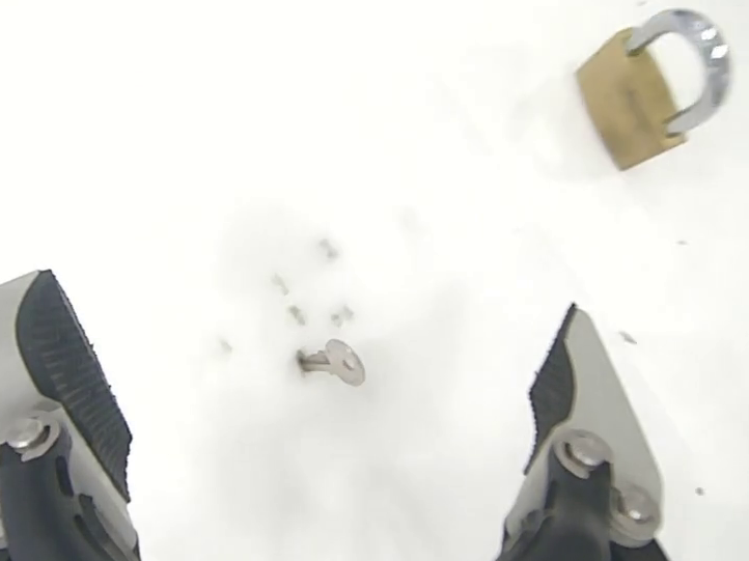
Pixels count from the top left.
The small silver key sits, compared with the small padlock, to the left in the photo.
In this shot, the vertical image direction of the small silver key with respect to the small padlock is down.
